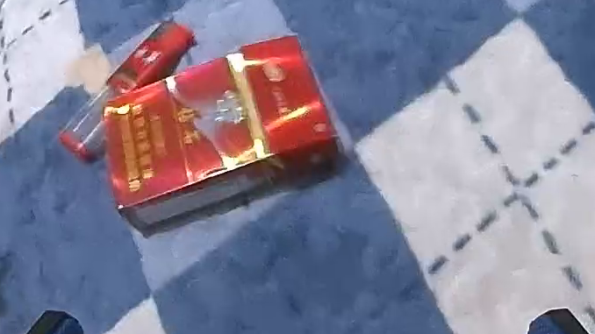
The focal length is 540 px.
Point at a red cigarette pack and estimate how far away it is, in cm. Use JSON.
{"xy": [236, 124], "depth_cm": 19.2}
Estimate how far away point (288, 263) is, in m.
0.193
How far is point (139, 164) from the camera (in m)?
0.190
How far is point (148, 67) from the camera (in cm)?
23.0
